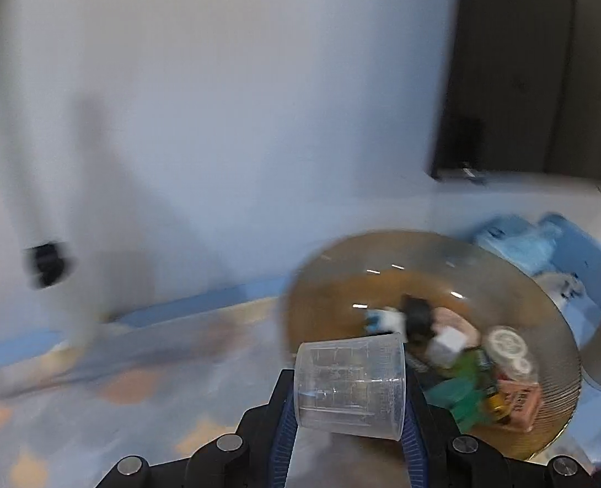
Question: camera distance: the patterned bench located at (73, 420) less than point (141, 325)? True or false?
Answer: True

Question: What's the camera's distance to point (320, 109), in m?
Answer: Maybe 0.322 metres.

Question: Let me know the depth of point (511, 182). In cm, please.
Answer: Point (511, 182) sits about 46.1 centimetres away.

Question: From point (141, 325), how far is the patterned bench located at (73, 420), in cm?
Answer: Around 14.4 centimetres, point to point.

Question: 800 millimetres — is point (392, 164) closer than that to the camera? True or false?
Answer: True

